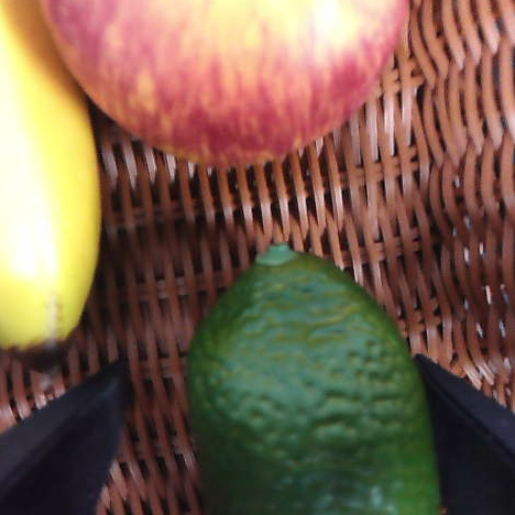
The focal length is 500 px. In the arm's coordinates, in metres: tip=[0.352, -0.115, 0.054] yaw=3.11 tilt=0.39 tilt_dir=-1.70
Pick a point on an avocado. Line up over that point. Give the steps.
Avocado: pixel (307, 395)
Spot straight below the gripper: (275, 371)
Error right in the picture ≈ 0.005 m
Error up in the picture ≈ 0.002 m
Picture right, in the arm's axes = (cos(yaw), sin(yaw)) = (cos(3.11), sin(3.11)) = (-1.000, 0.032)
Picture up, in the arm's axes = (-sin(yaw), cos(yaw)) = (-0.032, -1.000)
Move = error right × picture right + error up × picture up = 0.005 × (-1.000, 0.032) + 0.002 × (-0.032, -1.000) = (-0.005, -0.002) m
Goal = tip + move = (0.352, -0.115) + (-0.005, -0.002) = (0.347, -0.117) m
Distance to move = √((-0.005)² + (-0.002)²) = 0.005 m
Already lined up (within 0.02 m)? 0.005 < 0.02, so yes
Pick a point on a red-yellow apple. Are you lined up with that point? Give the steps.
Red-yellow apple: pixel (231, 64)
Spot straight below the gripper: (275, 371)
Error right in the picture ≈ -0.008 m
Error up in the picture ≈ 0.059 m
Picture right, in the arm's axes = (cos(yaw), sin(yaw)) = (cos(3.11), sin(3.11)) = (-1.000, 0.032)
Picture up, in the arm's axes = (-sin(yaw), cos(yaw)) = (-0.032, -1.000)
Move = error right × picture right + error up × picture up = -0.008 × (-1.000, 0.032) + 0.059 × (-0.032, -1.000) = (0.006, -0.059) m
Goal = tip + move = (0.352, -0.115) + (0.006, -0.059) = (0.358, -0.174) m
Distance to move = √(0.006² + (-0.059)²) = 0.059 m
Lined up (within 0.02 m)? 0.059 ≥ 0.02, so no
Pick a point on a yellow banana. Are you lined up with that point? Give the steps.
Yellow banana: pixel (0, 185)
Spot straight below the gripper: (275, 371)
Error right in the picture ≈ -0.054 m
Error up in the picture ≈ 0.042 m
Picture right, in the arm's axes = (cos(yaw), sin(yaw)) = (cos(3.11), sin(3.11)) = (-1.000, 0.032)
Picture up, in the arm's axes = (-sin(yaw), cos(yaw)) = (-0.032, -1.000)
Move = error right × picture right + error up × picture up = -0.054 × (-1.000, 0.032) + 0.042 × (-0.032, -1.000) = (0.053, -0.044) m
Goal = tip + move = (0.352, -0.115) + (0.053, -0.044) = (0.405, -0.159) m
Distance to move = √(0.053² + (-0.044)²) = 0.069 m
Lined up (within 0.02 m)? 0.069 ≥ 0.02, so no
